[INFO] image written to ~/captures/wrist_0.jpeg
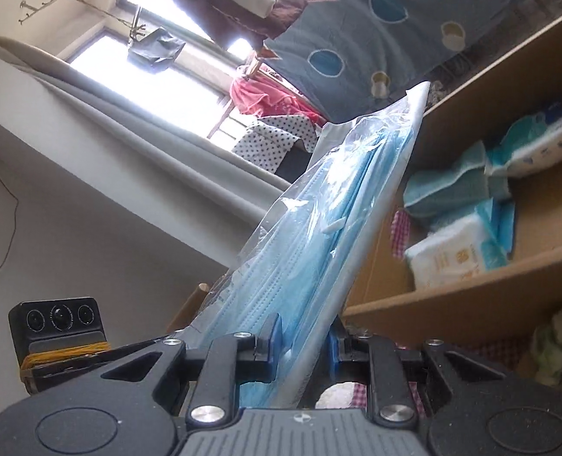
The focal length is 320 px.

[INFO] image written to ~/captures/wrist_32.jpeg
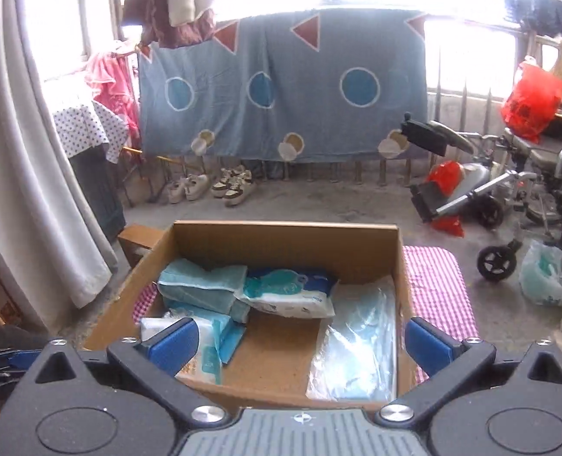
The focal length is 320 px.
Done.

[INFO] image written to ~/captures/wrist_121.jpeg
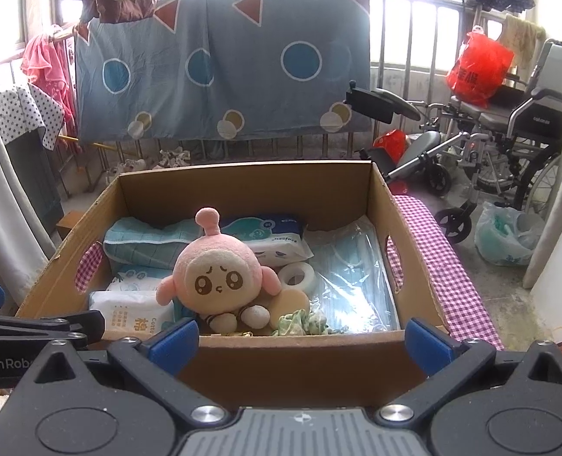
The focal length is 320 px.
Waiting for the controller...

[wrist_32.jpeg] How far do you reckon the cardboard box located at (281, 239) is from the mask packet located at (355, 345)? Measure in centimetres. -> 18.3 centimetres
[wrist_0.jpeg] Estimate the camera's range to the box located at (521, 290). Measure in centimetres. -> 15.7 centimetres
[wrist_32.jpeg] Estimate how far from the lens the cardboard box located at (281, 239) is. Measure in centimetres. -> 47.1 centimetres
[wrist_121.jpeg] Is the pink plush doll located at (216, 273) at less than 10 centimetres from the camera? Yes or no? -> no
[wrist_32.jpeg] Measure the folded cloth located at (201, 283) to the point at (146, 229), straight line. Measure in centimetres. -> 94.6 centimetres
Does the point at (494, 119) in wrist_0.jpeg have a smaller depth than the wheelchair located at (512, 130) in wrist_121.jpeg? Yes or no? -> yes
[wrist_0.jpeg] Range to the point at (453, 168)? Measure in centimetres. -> 36.8 centimetres
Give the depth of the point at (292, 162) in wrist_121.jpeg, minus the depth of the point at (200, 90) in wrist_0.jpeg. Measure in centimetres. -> -185.1 centimetres
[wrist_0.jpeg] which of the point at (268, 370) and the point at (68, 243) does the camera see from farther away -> the point at (68, 243)
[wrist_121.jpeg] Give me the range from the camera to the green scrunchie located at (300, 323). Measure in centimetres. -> 27.5 centimetres
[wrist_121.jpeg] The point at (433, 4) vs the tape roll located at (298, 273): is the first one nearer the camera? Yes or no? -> no
